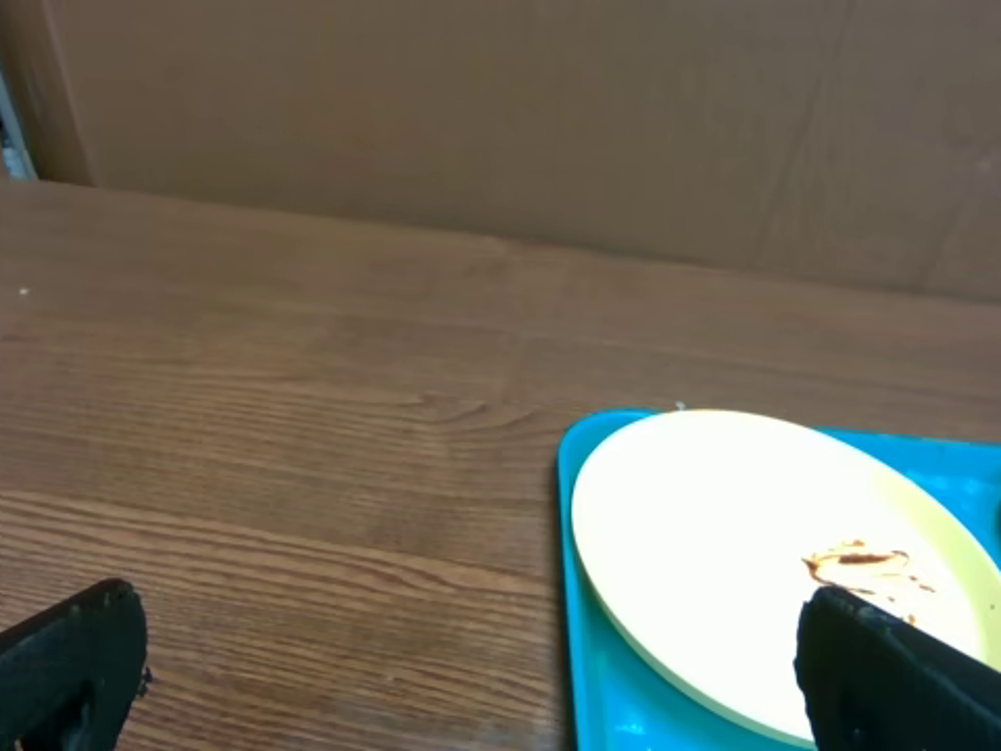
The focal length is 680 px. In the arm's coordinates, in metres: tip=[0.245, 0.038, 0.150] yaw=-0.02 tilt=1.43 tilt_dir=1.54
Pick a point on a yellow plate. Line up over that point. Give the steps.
Yellow plate: pixel (722, 493)
Spot straight below the gripper: below the picture
Error right in the picture ≈ 0.142 m
Error up in the picture ≈ 0.194 m
Picture right, in the arm's axes = (cos(yaw), sin(yaw)) = (cos(-0.02), sin(-0.02)) = (1.000, -0.020)
Picture up, in the arm's axes = (-sin(yaw), cos(yaw)) = (0.020, 1.000)
Move = error right · picture right + error up · picture up = 0.142 · (1.000, -0.020) + 0.194 · (0.020, 1.000) = (0.146, 0.191) m
Target = tip + move = (0.245, 0.038) + (0.146, 0.191) = (0.391, 0.229) m
Distance to move = √(0.146² + 0.191²) = 0.240 m
Lined up to begin with (within 0.02 m)? 0.240 ≥ 0.02, so no
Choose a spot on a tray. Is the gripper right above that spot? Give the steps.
Tray: pixel (639, 716)
Spot straight below the gripper: below the picture
Error right in the picture ≈ 0.078 m
Error up in the picture ≈ 0.078 m
Picture right, in the arm's axes = (cos(yaw), sin(yaw)) = (cos(-0.02), sin(-0.02)) = (1.000, -0.020)
Picture up, in the arm's axes = (-sin(yaw), cos(yaw)) = (0.020, 1.000)
Move = error right · picture right + error up · picture up = 0.078 · (1.000, -0.020) + 0.078 · (0.020, 1.000) = (0.080, 0.076) m
Target = tip + move = (0.245, 0.038) + (0.080, 0.076) = (0.325, 0.114) m
Distance to move = √(0.080² + 0.076²) = 0.110 m
Lined up (within 0.02 m)? 0.110 ≥ 0.02, so no
